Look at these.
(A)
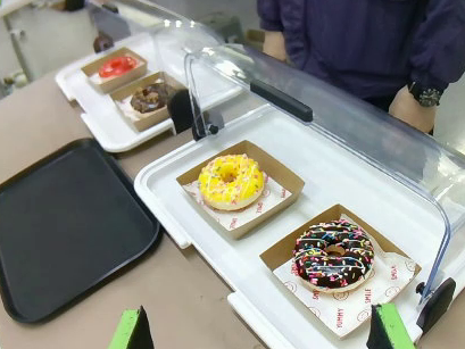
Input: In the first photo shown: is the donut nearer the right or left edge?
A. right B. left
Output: A.
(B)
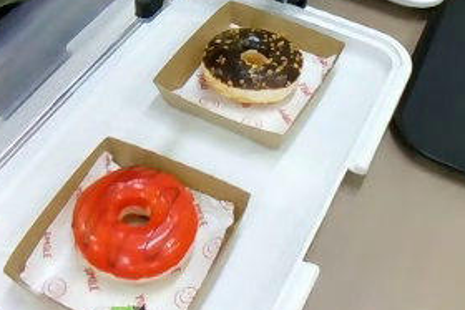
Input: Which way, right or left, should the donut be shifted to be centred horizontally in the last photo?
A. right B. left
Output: A.
